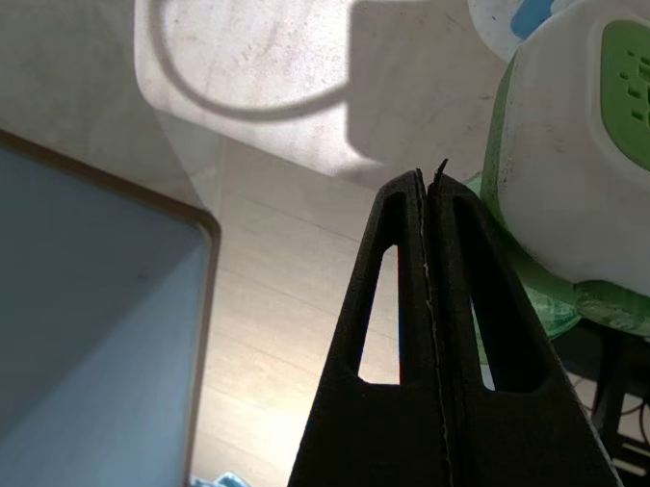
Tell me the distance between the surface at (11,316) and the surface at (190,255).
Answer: Roughly 0.33 m.
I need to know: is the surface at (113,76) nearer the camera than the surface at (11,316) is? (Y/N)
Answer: N.
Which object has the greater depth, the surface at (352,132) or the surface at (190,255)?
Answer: The surface at (190,255).
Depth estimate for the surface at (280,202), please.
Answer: Roughly 1.26 m.
